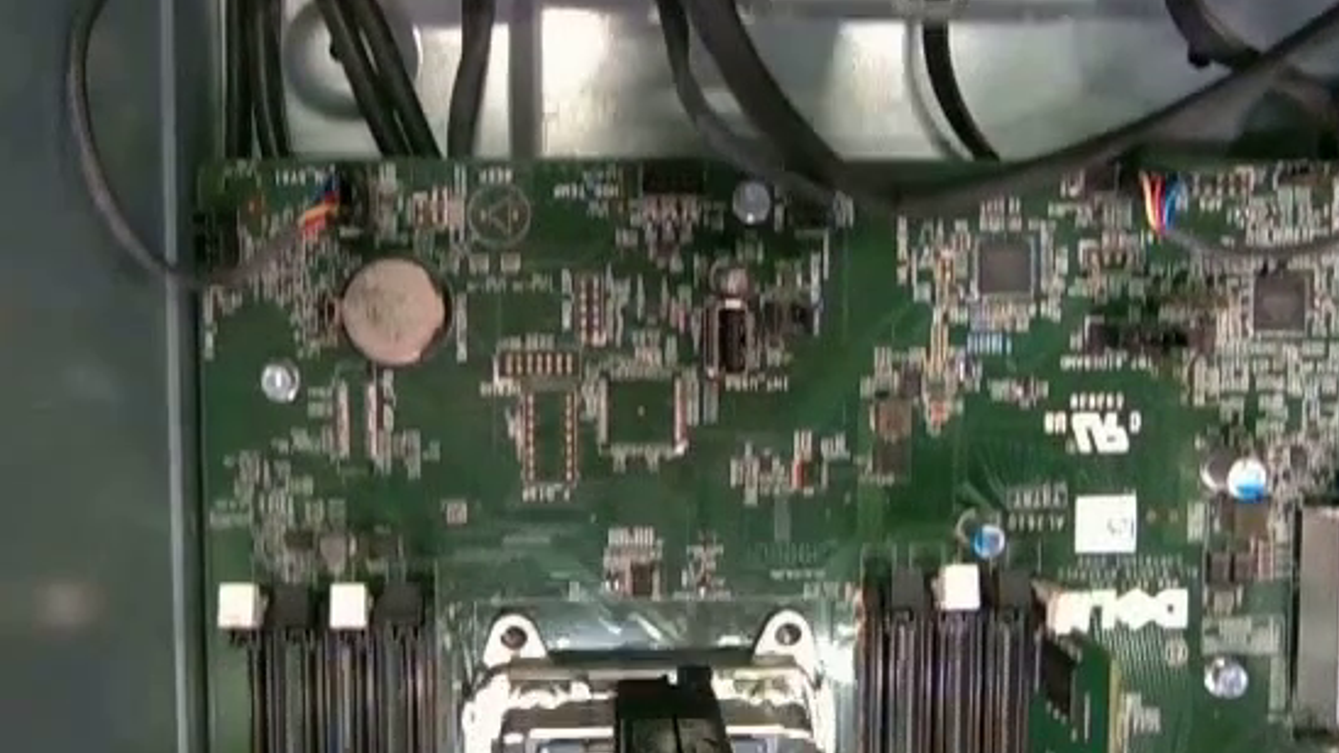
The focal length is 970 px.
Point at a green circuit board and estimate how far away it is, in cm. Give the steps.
Location: (648, 404)
Edge pixels: (205, 498), (1296, 537)
Span in pixels = sqrt((1296 - 205)^2 + (537 - 498)^2) = 1092 px
Physical span ≈ 22.6 cm
Depth = focal length * physical span / span in pixels = 970 * 22.6 / 1092 = 20.1 cm
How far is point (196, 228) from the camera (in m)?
0.186
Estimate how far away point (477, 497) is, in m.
0.196
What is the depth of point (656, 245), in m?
0.195
